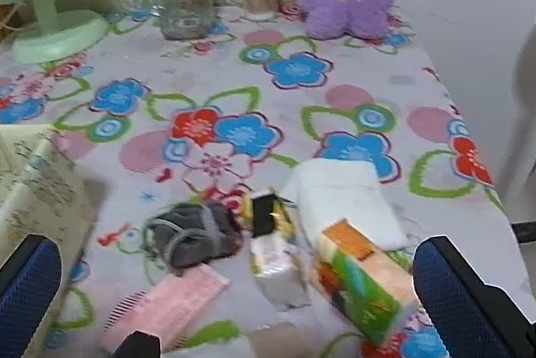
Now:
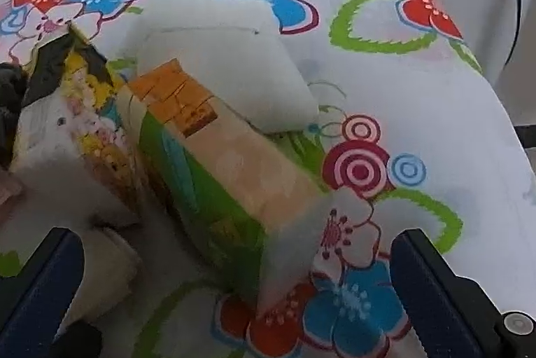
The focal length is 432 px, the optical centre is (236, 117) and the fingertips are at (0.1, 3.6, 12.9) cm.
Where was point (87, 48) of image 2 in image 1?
[280, 200]
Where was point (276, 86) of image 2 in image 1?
[385, 225]
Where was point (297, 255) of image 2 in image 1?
[402, 318]
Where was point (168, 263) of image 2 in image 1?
[328, 324]
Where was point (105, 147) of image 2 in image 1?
[298, 263]
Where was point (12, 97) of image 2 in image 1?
[226, 226]
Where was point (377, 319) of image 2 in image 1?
[437, 350]
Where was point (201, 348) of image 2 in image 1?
out of view
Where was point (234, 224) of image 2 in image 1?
[385, 302]
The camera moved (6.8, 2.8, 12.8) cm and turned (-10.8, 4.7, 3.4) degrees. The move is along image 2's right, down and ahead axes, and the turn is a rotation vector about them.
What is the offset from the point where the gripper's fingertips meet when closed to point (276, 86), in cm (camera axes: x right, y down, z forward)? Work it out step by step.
Match in image 1: (385, 225)
Lens distortion: too large to triangulate
Depth by eye ≈ 17.8 cm
Right of the camera = (x - centre x) · depth / focal length = (276 - 236) · 17.8 / 432 = 1.6 cm
Down from the camera = (y - centre y) · depth / focal length = (86 - 117) · 17.8 / 432 = -1.3 cm
Offset = (right, down, depth) - fingertips = (1.6, -1.3, 17.8) - (0.1, 3.6, 12.9) = (1.5, -4.9, 4.9) cm
Would the fingertips close on that exact spot? no
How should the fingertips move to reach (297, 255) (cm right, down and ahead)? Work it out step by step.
Match in image 1: (402, 318)
Lens distortion: too large to triangulate
Depth by eye ≈ 11.3 cm
Right of the camera ≈ 1.7 cm
Down from the camera ≈ 3.8 cm
Offset = (right, down, depth) - fingertips = (1.7, 3.8, 11.3) - (0.1, 3.6, 12.9) = (1.6, 0.2, -1.6) cm
Would the fingertips close on that exact spot? yes
